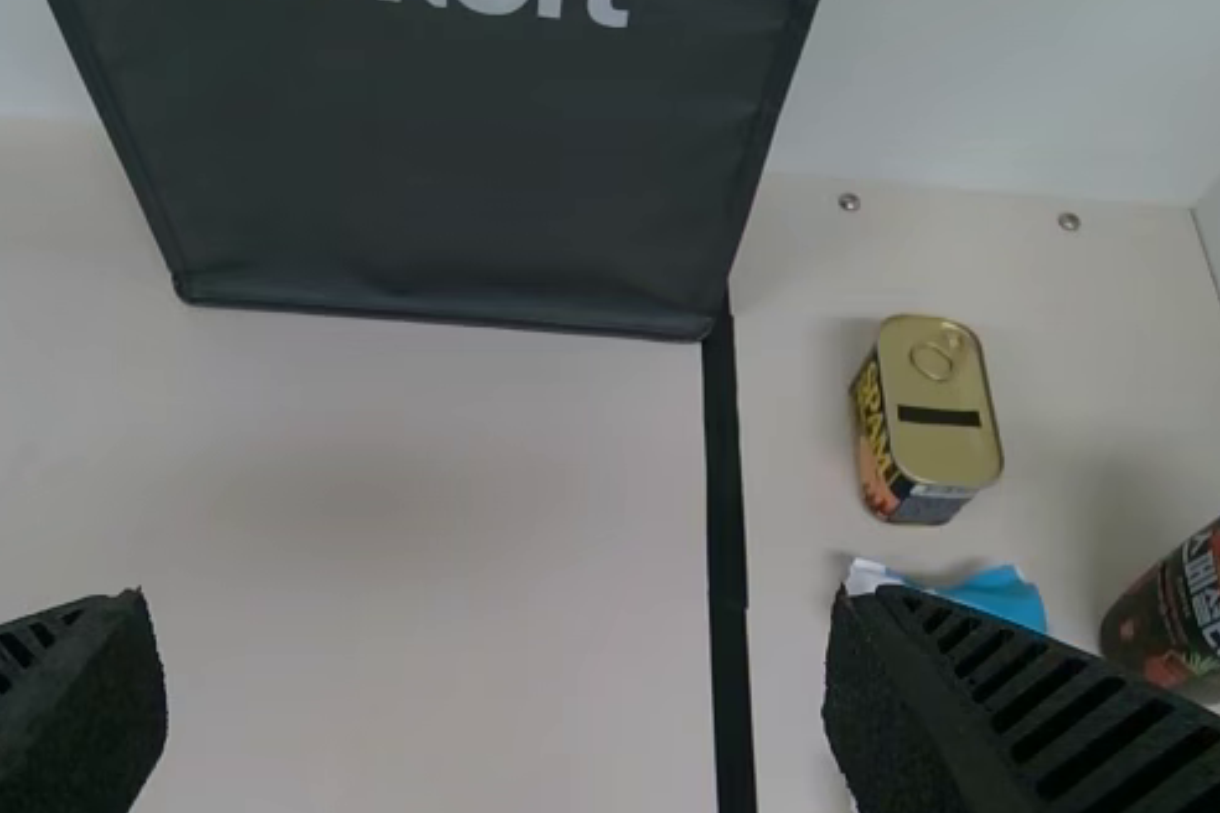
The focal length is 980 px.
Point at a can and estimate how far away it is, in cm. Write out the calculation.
Pixel: (928, 454)
Edge pixels: (915, 316), (937, 523)
Apparent size = √((937 - 915)² + (523 - 316)²) = 208 px
Actual size ≈ 10.6 cm
Distance = focal length × actual size / apparent size = 980 × 10.6 / 208 = 49.9 cm
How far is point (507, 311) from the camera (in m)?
0.523
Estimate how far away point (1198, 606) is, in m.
0.406
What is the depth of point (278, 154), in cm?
43.6
